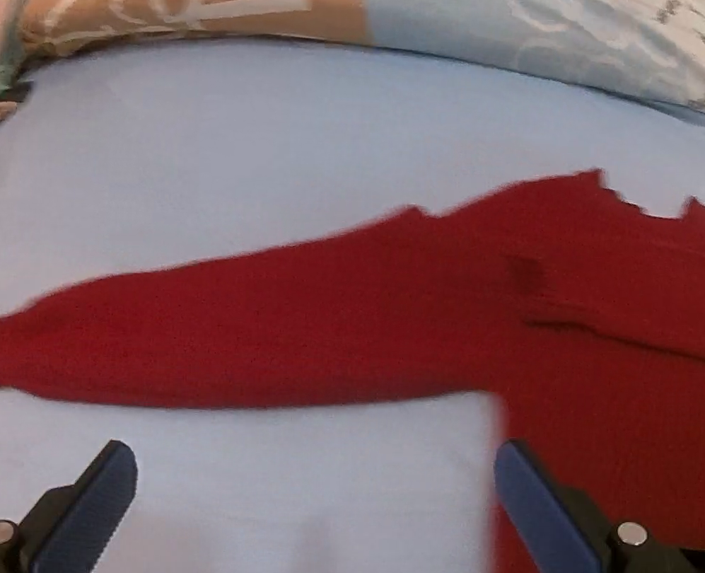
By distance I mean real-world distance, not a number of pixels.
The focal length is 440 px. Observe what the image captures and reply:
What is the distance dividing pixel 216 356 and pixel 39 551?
0.216 metres

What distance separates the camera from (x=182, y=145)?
40.4cm

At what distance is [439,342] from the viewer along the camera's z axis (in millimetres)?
279

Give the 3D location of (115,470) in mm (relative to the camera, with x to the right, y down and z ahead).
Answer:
(-58, 45, 90)

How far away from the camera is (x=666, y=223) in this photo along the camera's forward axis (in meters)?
0.360

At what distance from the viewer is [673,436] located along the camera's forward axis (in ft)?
0.785

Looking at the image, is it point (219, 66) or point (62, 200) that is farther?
point (219, 66)

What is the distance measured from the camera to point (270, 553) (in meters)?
0.204

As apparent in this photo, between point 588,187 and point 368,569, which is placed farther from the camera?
point 588,187

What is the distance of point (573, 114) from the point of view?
18.41 inches

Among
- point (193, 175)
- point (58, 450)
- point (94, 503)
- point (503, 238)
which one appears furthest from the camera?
point (193, 175)

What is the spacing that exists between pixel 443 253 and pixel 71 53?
733 mm

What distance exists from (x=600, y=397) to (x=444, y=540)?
0.472 feet

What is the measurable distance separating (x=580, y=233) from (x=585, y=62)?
1.061 ft

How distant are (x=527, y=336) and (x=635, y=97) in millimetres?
498

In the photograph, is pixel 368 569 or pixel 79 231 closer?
pixel 368 569

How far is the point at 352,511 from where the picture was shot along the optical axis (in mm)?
221

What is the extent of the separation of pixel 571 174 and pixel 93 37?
718 mm

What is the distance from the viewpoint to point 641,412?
9.88 inches

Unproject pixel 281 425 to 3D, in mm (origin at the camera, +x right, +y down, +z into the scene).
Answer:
(-42, 83, 249)

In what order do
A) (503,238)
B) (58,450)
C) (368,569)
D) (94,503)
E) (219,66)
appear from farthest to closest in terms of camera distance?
1. (219,66)
2. (503,238)
3. (58,450)
4. (368,569)
5. (94,503)

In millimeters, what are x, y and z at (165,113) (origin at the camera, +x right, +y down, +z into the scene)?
(-210, -203, 441)

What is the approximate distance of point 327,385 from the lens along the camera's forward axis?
10.20 inches
